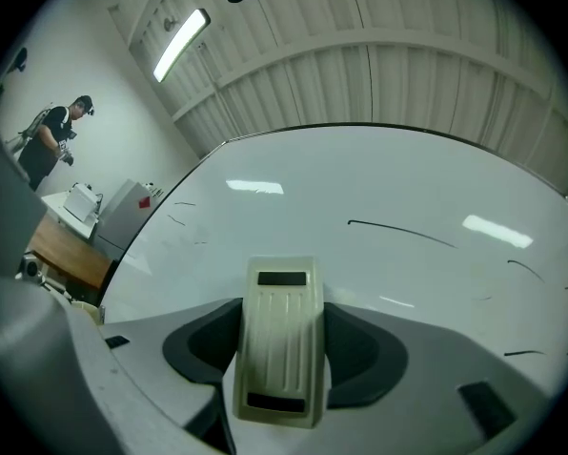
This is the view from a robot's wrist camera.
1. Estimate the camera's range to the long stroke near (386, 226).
It's 12.1 cm away.
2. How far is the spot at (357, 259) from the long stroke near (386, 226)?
Roughly 4.6 cm in a straight line.
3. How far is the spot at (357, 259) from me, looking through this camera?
About 11.4 cm from the camera.
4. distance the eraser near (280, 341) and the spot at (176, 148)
approx 320.4 cm
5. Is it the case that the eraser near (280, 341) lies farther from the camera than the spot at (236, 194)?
no
